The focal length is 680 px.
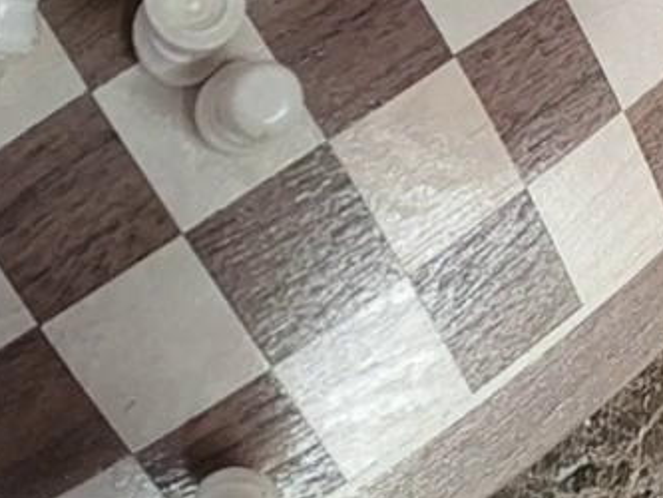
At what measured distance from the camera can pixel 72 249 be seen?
0.11 metres

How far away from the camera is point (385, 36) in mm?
122

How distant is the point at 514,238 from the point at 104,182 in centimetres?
7.9

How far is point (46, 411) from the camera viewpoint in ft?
0.38

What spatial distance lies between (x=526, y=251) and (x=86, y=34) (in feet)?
0.31

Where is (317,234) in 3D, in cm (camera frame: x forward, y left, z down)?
(12.3, 0.3, -0.3)

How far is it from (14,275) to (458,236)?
0.271ft

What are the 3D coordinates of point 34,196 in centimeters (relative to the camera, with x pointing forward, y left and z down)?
(10.9, 5.1, -0.9)

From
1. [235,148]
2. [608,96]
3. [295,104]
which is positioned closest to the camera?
[295,104]

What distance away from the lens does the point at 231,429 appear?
124 mm

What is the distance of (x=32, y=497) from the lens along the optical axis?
0.379ft

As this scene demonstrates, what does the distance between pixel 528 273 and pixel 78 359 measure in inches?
3.49

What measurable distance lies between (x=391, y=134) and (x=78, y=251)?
0.06 meters

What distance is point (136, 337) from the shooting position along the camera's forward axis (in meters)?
0.12

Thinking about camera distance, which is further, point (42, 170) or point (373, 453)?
point (373, 453)

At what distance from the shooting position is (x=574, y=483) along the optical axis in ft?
0.58

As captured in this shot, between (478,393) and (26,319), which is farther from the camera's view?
(478,393)

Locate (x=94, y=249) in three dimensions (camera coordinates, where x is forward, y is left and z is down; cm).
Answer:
(11.3, 4.1, 0.0)

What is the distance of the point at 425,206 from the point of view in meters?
0.13

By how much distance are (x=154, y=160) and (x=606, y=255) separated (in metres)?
0.10

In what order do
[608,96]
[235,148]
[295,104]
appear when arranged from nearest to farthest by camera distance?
[295,104] → [235,148] → [608,96]

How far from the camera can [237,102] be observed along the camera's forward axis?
9.2cm

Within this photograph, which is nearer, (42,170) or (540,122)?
(42,170)
